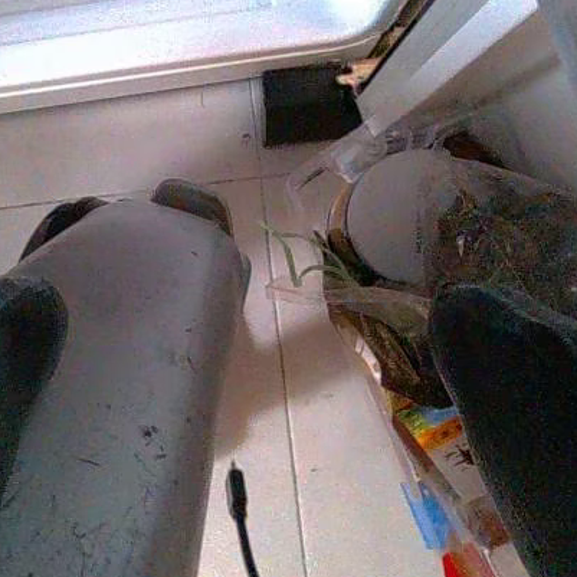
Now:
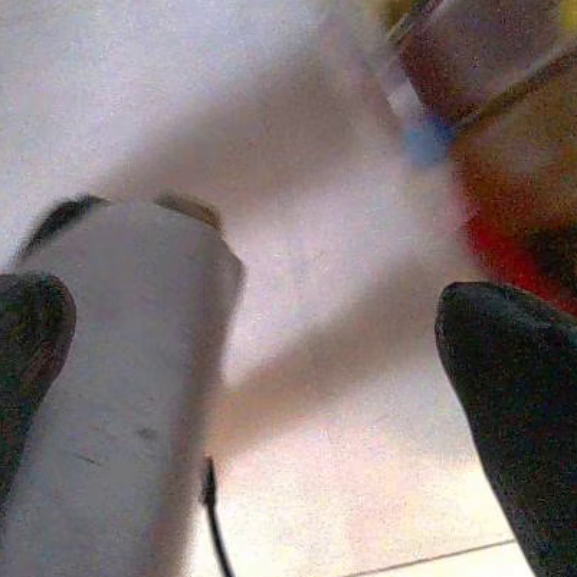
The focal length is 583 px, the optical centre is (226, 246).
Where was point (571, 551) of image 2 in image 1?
on the gripper
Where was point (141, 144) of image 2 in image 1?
hidden
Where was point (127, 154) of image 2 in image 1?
hidden
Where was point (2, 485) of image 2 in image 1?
on the gripper
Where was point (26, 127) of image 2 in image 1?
hidden
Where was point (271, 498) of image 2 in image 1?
out of view
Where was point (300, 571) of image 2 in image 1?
out of view
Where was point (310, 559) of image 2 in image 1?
out of view
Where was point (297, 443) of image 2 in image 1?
out of view
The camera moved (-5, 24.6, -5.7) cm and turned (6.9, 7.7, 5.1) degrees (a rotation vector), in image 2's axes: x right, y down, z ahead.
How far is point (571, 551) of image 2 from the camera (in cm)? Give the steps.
In image 1: it moves with the camera, so can't triangulate
Depth ≈ 6.9 cm
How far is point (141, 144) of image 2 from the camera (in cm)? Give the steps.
In image 1: hidden, so can't triangulate
Depth ≈ 56.2 cm
